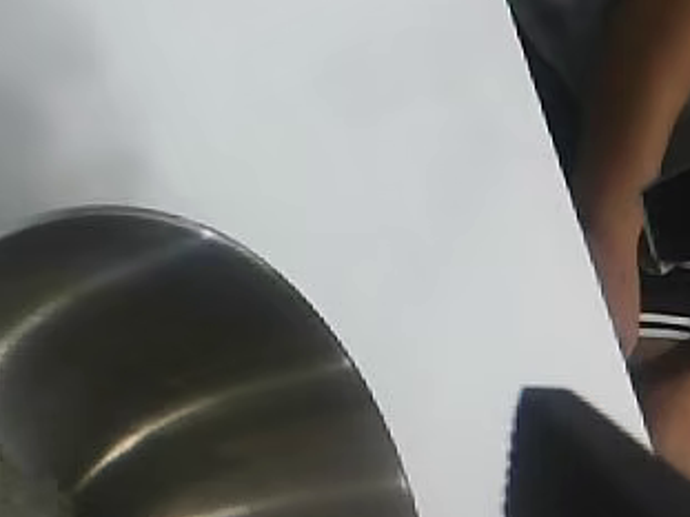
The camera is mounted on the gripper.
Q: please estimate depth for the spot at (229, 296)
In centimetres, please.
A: about 32.5cm
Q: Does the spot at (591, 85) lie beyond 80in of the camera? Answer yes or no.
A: no
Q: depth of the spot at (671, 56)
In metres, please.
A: about 1.056m
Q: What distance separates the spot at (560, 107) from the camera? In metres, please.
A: about 1.150m
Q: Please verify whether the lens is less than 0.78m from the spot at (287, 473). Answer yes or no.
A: yes
